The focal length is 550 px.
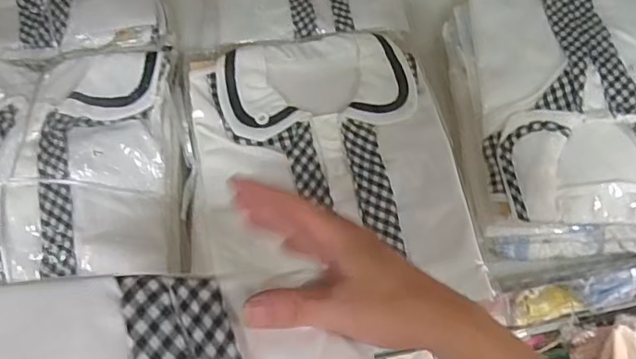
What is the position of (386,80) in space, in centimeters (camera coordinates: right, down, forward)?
(6.6, -9.5, 53.0)

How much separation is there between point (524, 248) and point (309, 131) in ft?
0.794

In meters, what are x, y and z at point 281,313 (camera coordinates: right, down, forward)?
(-0.019, 0.069, 0.283)

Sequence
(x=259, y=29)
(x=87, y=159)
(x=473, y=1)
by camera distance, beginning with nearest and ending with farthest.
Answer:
(x=87, y=159)
(x=473, y=1)
(x=259, y=29)

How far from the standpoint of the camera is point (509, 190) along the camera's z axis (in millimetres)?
502

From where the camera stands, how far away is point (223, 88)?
20.48 inches

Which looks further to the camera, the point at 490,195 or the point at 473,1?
the point at 473,1

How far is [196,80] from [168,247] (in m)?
0.161

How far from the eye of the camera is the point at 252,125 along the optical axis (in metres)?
0.499

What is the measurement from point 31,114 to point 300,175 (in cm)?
25.6

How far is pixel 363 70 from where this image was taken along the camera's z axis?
1.752 ft

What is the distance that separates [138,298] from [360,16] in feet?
1.649

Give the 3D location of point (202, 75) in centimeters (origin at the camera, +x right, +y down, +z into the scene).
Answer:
(-11.1, -10.0, 52.4)

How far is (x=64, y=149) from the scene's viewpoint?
0.492 metres

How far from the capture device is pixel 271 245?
431 millimetres

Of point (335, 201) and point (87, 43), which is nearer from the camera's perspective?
point (335, 201)

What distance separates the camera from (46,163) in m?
0.483

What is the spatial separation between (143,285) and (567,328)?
2005 millimetres

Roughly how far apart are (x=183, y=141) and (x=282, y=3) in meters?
0.243

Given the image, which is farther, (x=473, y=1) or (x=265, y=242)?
(x=473, y=1)

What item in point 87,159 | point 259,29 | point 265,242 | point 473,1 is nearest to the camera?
point 265,242

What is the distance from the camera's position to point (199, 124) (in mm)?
511

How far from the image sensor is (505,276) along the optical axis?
550mm
